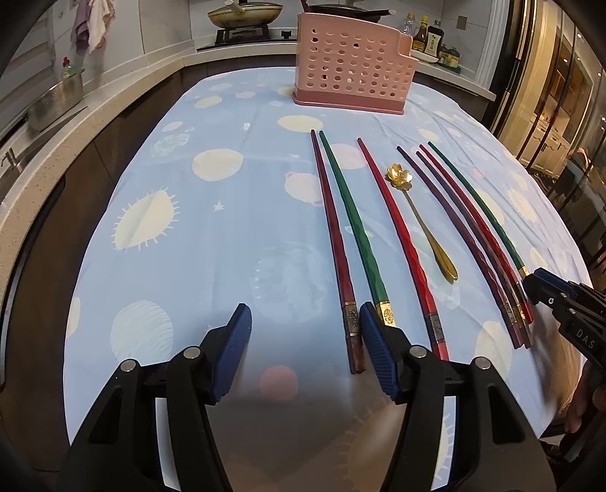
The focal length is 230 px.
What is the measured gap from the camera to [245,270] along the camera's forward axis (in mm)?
139

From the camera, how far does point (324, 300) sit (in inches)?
5.15

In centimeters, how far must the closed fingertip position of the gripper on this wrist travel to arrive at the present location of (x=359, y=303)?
3.3

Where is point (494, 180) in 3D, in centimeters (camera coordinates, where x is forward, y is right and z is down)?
(23.5, 26.6, -9.1)

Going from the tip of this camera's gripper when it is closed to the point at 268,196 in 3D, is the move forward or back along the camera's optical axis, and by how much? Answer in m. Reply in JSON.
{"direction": "forward", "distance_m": 0.045}

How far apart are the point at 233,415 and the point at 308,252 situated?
0.107 m

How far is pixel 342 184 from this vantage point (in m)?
0.188

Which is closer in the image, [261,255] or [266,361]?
[266,361]

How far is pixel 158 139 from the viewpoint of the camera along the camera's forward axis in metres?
0.232

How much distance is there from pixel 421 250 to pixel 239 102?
321mm

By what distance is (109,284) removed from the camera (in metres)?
0.122

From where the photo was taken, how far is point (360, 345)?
0.373 ft

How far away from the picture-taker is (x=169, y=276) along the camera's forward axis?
0.132 meters

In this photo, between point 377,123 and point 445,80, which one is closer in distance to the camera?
point 377,123

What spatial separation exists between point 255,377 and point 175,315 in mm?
59

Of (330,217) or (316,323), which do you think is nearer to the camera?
(316,323)

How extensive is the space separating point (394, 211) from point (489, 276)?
0.098 metres

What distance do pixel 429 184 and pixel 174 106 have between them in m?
0.413

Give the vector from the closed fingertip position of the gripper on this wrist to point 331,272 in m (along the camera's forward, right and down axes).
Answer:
(0.011, 0.017, -0.019)

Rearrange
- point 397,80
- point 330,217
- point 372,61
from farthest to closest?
point 397,80 → point 372,61 → point 330,217

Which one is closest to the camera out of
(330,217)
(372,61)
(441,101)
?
(330,217)

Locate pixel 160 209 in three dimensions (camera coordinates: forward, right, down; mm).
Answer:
(164, -118, -30)

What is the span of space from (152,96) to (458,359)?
0.708 metres

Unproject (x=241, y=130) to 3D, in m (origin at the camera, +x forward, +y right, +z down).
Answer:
(0.239, -0.072, -0.133)

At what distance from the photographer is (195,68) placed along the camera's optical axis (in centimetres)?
54.7

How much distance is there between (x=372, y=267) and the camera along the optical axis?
0.143 m

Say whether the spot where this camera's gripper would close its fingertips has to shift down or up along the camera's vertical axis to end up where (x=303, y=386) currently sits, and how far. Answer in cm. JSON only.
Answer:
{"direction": "down", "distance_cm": 3.6}
